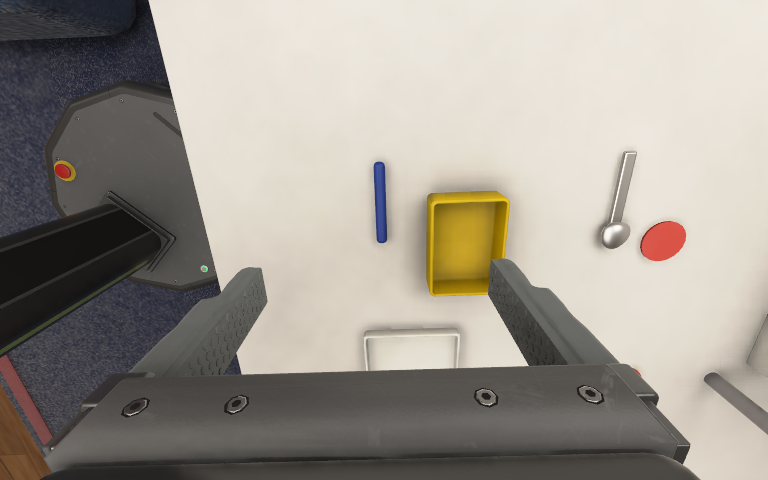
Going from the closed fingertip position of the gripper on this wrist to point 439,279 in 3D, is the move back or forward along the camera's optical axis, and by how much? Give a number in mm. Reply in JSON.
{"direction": "forward", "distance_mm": 158}

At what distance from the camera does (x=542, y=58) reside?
0.255 metres

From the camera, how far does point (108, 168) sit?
76.1cm

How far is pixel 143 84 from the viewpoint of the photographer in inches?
28.08

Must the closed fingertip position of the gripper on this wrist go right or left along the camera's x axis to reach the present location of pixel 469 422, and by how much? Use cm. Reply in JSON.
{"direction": "right", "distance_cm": 2.0}

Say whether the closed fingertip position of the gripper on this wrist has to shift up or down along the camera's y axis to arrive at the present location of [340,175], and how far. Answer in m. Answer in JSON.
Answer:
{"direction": "up", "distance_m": 0.077}

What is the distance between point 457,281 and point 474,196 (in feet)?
0.290

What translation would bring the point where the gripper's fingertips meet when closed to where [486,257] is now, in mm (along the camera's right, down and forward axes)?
(102, -4, 151)

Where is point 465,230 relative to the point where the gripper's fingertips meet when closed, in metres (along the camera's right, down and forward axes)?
(0.079, -0.029, 0.141)

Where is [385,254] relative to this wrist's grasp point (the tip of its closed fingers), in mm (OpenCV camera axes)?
(5, -6, 153)

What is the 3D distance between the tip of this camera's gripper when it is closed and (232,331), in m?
0.067

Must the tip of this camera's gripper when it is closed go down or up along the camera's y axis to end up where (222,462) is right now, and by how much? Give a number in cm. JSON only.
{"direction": "down", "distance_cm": 1.9}

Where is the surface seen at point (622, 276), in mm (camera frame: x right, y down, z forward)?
(236, 36, 324)

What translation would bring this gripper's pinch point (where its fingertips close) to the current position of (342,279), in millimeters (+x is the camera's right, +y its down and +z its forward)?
(-38, 19, 163)

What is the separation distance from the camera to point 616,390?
0.217ft

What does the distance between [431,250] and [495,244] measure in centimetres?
6.4

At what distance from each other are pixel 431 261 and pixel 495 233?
0.066 metres

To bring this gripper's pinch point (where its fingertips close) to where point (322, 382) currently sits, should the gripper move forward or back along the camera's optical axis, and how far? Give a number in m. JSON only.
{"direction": "back", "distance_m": 0.092}

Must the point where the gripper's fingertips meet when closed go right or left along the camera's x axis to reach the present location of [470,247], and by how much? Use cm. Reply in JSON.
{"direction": "right", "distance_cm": 8.6}

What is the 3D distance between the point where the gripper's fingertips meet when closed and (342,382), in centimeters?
9.2
